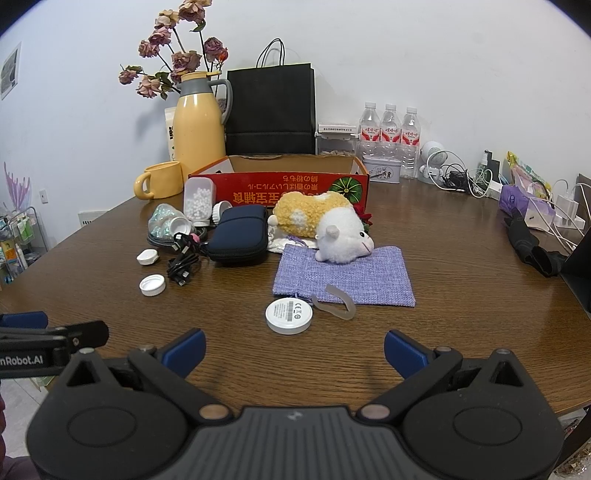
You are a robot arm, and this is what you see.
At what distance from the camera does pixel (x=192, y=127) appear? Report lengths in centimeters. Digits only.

58.8

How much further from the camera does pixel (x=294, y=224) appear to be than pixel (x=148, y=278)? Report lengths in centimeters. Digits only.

5.6

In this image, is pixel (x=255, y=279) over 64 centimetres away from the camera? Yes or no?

No.

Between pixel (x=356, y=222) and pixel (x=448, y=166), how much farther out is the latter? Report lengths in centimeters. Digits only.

42.0

